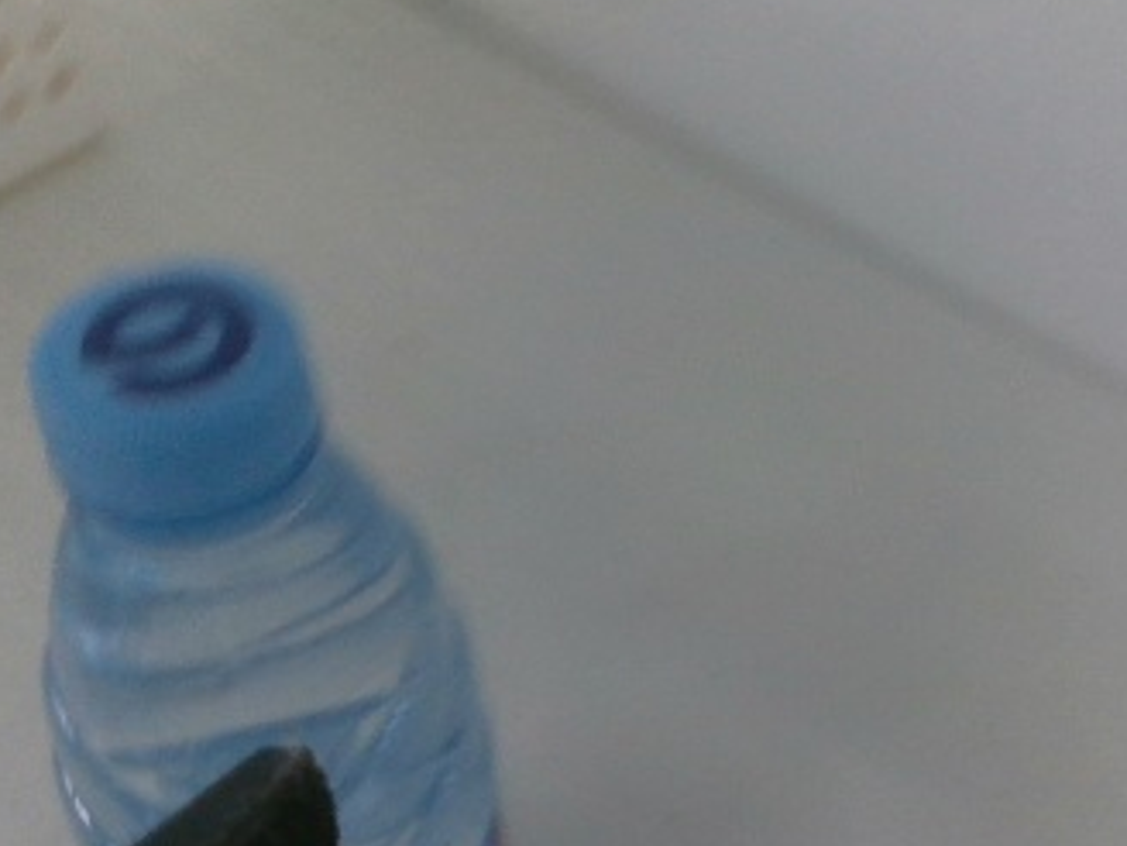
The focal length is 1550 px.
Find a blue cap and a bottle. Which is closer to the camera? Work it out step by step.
Blue cap: at (173, 400), depth ≈ 19.5 cm
Bottle: at (273, 675), depth ≈ 22.3 cm
Compare the depths: 19.5 < 22.3
Closer: blue cap
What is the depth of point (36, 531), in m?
0.391
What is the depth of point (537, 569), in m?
0.390
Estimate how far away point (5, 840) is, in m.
0.333
